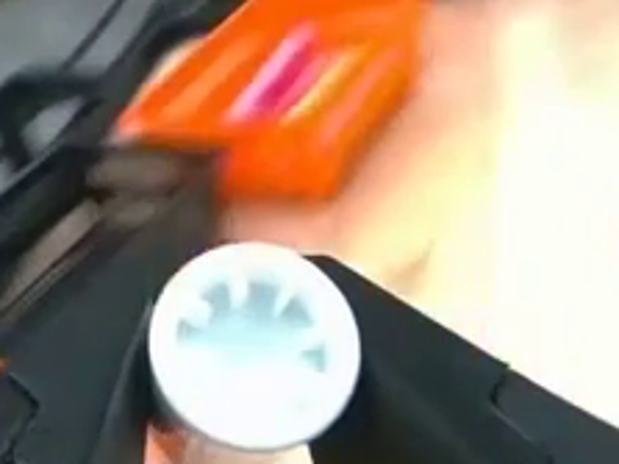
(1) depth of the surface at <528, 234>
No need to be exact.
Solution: approximately 39 cm
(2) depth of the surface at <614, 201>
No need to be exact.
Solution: approximately 40 cm
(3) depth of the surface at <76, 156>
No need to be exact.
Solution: approximately 46 cm
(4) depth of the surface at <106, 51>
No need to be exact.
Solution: approximately 318 cm
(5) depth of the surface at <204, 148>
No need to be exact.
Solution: approximately 41 cm
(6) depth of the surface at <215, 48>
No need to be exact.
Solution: approximately 52 cm
